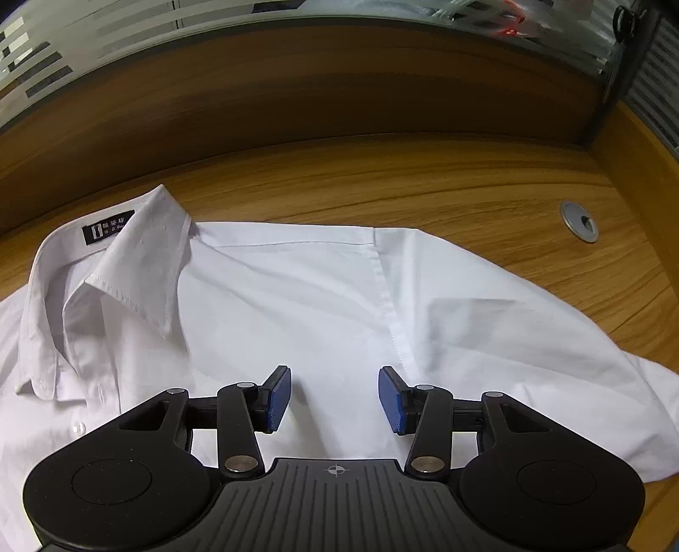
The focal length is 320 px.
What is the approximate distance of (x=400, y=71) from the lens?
0.25 metres

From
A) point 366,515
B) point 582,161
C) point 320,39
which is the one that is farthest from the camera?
point 582,161

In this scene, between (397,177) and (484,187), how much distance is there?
3.42 inches

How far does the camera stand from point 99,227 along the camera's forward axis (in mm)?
189

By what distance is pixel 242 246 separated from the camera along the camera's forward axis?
205 mm

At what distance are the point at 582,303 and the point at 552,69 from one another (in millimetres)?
298

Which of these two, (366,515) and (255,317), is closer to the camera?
(366,515)

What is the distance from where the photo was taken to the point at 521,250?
0.765ft

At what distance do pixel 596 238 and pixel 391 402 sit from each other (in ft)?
0.96

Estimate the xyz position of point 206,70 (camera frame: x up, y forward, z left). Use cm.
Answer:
(19.2, 20.3, 11.2)

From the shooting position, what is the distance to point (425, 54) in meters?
0.23

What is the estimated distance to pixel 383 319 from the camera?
0.593ft

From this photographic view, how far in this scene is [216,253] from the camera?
198 mm

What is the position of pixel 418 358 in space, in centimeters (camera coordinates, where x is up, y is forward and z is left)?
(-3.3, 16.3, -4.2)

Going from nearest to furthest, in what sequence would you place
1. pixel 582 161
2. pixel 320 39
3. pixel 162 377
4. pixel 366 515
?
pixel 366 515, pixel 162 377, pixel 320 39, pixel 582 161

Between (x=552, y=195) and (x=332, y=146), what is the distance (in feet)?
0.79

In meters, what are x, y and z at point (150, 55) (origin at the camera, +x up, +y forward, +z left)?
(0.201, 0.172, 0.157)

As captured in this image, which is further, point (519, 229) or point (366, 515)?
point (519, 229)

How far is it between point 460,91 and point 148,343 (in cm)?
36.6

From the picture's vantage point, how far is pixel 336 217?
9.15 inches

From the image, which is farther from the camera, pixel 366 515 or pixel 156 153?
pixel 156 153

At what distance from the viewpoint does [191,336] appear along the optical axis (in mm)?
166

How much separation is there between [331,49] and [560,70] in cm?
29.9
